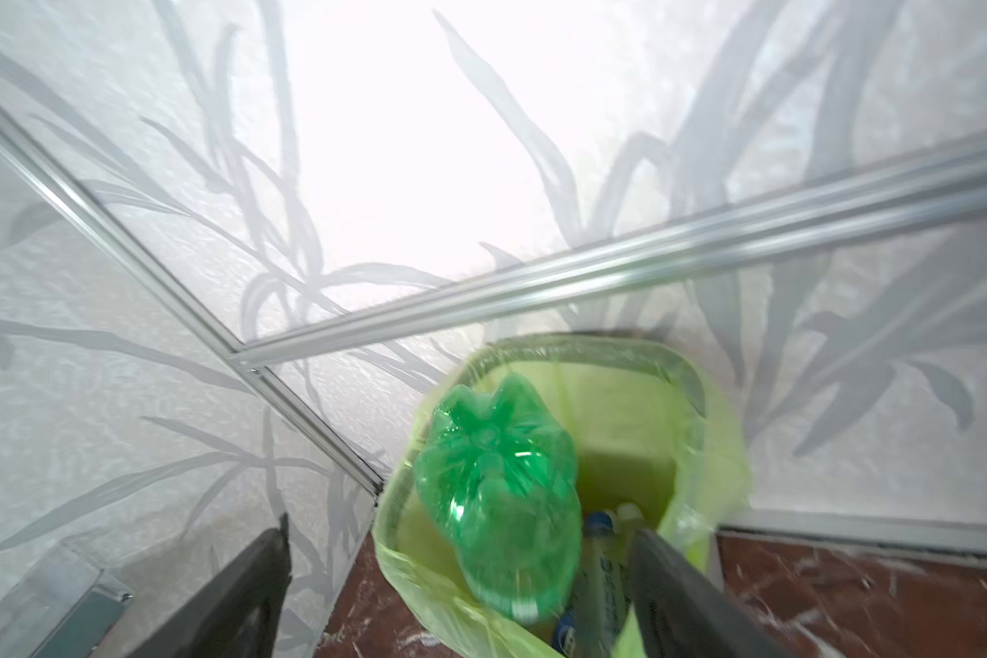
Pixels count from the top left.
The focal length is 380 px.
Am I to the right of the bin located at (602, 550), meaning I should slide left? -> no
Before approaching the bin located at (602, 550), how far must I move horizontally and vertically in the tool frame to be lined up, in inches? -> right: 6in / down: 11in
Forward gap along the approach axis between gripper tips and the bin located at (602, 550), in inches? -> 8in
